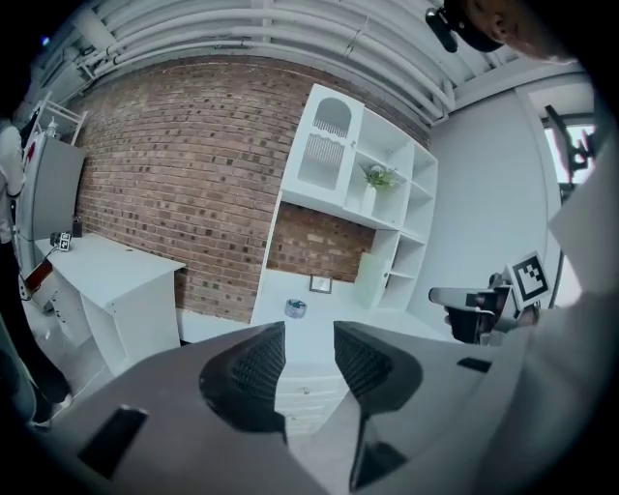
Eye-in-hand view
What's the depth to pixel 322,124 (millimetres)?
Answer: 593 mm
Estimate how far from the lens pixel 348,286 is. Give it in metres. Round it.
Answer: 1.03 m
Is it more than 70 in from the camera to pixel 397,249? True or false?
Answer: False
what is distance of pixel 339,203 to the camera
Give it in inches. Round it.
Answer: 26 in
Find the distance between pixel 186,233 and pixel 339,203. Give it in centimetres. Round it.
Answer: 99 cm
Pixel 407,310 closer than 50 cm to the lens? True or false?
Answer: False
